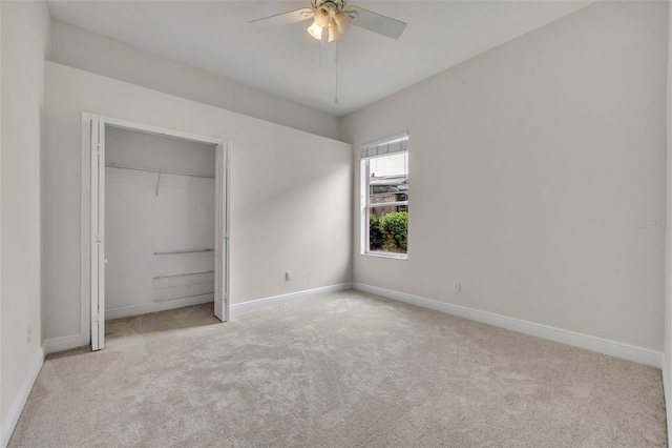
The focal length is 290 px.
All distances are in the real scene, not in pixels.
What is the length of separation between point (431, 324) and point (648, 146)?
2.45 m

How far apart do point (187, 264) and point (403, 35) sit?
3.97 metres

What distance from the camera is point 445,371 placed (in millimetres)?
2205

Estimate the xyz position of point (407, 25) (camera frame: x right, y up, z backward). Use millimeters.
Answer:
(707, 1947, -2805)

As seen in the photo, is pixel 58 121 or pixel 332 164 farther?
pixel 332 164

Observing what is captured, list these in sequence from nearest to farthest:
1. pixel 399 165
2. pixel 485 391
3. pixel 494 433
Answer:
pixel 494 433
pixel 485 391
pixel 399 165

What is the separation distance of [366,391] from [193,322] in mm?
2372

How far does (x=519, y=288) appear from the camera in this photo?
3.00m

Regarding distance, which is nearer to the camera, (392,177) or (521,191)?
(521,191)

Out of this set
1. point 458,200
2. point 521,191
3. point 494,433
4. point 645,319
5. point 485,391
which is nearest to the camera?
point 494,433

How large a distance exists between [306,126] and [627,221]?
4.12 metres

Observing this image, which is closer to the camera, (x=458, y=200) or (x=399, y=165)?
(x=458, y=200)

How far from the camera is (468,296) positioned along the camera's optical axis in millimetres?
3406

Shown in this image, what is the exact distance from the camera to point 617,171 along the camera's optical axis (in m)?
2.43

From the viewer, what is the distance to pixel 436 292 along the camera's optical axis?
3.74m

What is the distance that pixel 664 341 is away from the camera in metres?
2.20

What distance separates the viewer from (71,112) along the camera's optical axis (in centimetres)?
261

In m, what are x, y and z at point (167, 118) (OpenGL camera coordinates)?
(-1.85, 1.16, -3.12)

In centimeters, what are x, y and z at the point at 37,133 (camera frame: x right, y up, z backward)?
(-234, 71, -223)

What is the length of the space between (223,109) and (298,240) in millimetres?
1989

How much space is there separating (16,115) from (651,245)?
4613 mm

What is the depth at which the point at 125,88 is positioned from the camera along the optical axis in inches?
113

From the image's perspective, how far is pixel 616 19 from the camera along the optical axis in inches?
95.7
